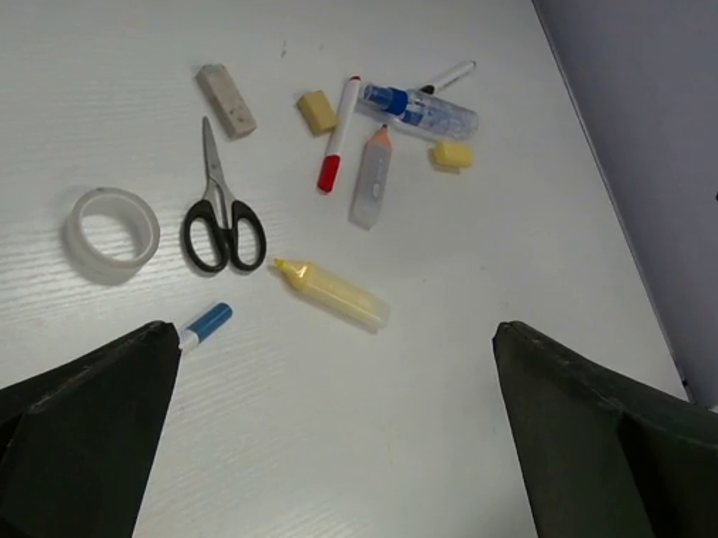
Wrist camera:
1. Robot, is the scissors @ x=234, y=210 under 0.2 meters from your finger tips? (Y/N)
N
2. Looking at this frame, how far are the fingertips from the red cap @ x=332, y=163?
around 0.312 meters
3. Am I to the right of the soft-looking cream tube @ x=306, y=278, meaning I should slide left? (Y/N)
Y
